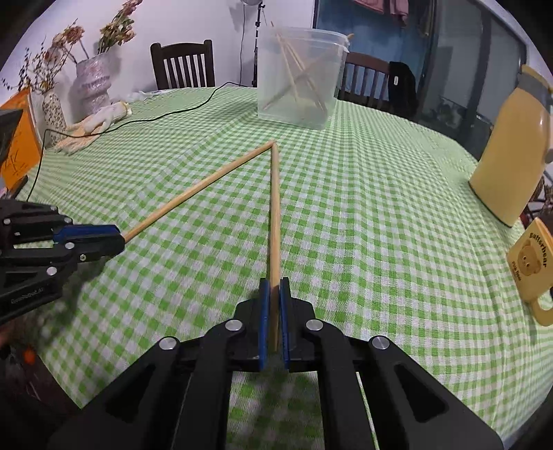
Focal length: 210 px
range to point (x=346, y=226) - 17 cm.
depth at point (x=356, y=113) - 46 cm.
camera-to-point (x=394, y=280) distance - 14 cm.
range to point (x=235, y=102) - 44 cm.
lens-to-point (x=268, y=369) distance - 10 cm.
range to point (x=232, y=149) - 26 cm.
